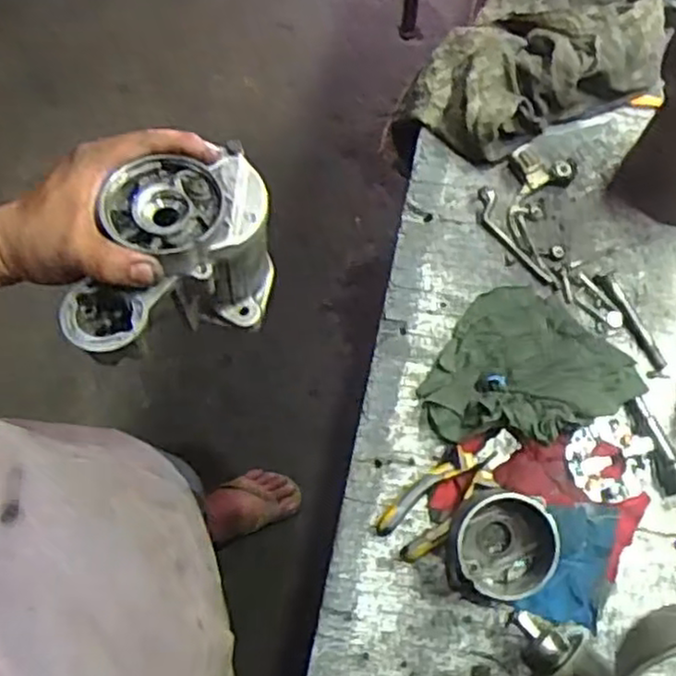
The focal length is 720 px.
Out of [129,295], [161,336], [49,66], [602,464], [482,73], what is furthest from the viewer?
[49,66]

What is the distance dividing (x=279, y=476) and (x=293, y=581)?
221 millimetres

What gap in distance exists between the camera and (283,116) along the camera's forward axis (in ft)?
6.31

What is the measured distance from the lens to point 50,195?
478 millimetres

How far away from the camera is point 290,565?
60.05 inches

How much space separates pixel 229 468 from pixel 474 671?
1.04 meters

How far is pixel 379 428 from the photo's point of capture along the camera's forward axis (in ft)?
2.18

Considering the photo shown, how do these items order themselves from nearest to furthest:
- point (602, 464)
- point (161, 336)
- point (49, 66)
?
1. point (602, 464)
2. point (161, 336)
3. point (49, 66)

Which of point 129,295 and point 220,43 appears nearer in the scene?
point 129,295

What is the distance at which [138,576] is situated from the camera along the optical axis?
40.3 cm

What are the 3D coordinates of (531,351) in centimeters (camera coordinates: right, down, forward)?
(17.6, 1.2, 65.9)

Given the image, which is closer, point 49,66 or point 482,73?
point 482,73

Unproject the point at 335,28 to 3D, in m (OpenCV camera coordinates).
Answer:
(-0.006, -0.819, 1.911)

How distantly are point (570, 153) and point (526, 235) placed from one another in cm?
11.0

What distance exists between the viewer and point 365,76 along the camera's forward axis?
1832 millimetres

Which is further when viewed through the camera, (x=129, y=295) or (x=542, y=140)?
(x=542, y=140)

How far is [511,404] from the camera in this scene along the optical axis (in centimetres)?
63.2

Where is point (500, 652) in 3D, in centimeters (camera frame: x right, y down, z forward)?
(13.6, 26.3, 60.5)

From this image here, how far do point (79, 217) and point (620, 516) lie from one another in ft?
1.64

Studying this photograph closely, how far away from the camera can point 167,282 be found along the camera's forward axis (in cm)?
47.7

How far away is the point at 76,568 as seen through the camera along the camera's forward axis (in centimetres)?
35.7

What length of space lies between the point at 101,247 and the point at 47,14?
170.3cm

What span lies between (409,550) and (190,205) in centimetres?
34.2
